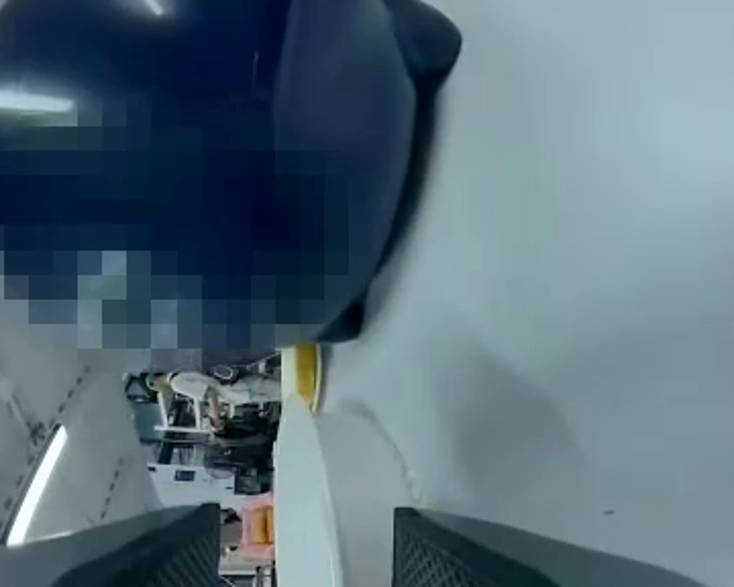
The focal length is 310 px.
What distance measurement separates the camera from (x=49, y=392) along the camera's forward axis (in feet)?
6.261

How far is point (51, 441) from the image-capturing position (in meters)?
1.487

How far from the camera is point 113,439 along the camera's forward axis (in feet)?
9.932

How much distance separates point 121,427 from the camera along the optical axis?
3.314 metres

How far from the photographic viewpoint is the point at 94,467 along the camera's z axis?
2.440m

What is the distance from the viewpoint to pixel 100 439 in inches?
106.68

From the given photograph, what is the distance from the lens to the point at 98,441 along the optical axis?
8.727ft

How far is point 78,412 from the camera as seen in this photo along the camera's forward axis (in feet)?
7.210
